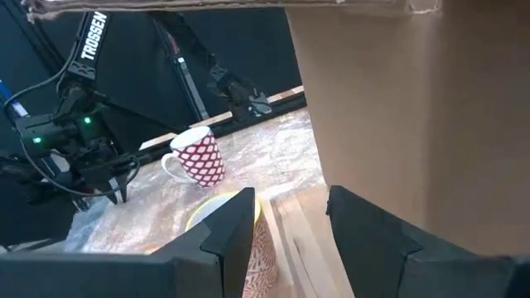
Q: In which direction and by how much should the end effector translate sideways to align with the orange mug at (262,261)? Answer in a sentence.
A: The TCP must translate sideways to align with the orange mug at (262,261), by 0.017 metres to the left.
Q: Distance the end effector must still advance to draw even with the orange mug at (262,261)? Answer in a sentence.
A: Along where the gripper points, the separation between its tips and the orange mug at (262,261) is 0.135 metres.
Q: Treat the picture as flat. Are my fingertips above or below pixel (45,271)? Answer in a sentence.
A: In the picture, the fingertips are above pixel (45,271).
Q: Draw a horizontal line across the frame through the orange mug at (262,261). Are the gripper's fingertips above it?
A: Yes.
